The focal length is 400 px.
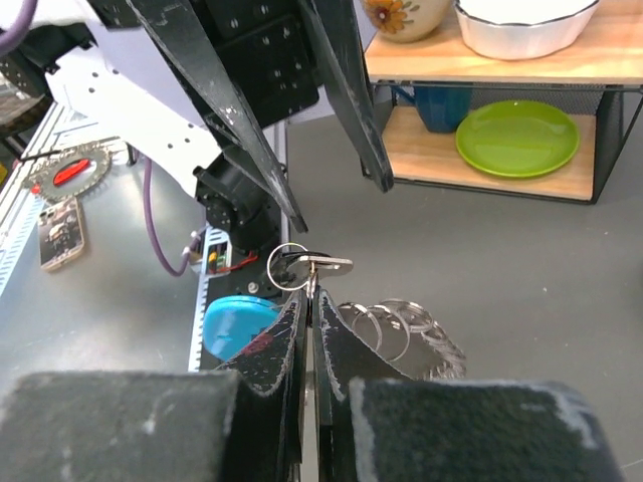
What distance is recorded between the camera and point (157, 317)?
20.43 inches

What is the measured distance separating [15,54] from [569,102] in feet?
2.211

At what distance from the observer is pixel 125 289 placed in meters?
0.560

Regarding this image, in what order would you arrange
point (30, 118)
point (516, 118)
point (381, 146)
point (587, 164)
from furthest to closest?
point (30, 118), point (516, 118), point (587, 164), point (381, 146)

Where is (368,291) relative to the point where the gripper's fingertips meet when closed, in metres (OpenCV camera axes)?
(0.060, 0.037, 0.328)

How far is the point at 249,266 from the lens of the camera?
0.527 meters

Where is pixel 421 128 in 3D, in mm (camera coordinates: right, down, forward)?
(154, -179, 605)

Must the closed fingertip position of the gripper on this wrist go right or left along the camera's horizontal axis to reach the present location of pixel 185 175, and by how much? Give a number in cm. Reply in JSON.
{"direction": "left", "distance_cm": 14.6}

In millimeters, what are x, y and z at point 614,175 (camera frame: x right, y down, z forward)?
(372, -88, 493)

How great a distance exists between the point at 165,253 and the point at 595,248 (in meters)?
0.563

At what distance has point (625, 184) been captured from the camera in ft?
1.582

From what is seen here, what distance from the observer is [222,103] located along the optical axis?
0.154 metres

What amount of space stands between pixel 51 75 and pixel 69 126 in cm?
57.5

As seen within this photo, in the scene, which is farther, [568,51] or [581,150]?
[581,150]

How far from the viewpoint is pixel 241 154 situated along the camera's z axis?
0.200m

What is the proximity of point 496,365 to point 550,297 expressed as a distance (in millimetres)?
99

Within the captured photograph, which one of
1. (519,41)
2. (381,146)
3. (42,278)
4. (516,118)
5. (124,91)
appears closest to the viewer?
(381,146)

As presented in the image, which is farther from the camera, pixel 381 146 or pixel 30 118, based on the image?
pixel 30 118

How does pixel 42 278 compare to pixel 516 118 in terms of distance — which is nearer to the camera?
pixel 516 118

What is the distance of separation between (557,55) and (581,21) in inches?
1.29

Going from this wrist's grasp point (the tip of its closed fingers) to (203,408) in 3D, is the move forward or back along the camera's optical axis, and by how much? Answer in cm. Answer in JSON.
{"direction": "back", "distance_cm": 11.7}

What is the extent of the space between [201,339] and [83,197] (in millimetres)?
419

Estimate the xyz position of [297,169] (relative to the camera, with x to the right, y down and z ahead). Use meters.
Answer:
(-0.038, -0.121, 0.634)

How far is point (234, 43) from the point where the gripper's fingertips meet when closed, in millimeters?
118

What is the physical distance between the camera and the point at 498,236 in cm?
47.9

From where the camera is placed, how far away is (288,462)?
6.6 centimetres

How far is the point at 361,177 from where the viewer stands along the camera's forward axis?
1.938 feet
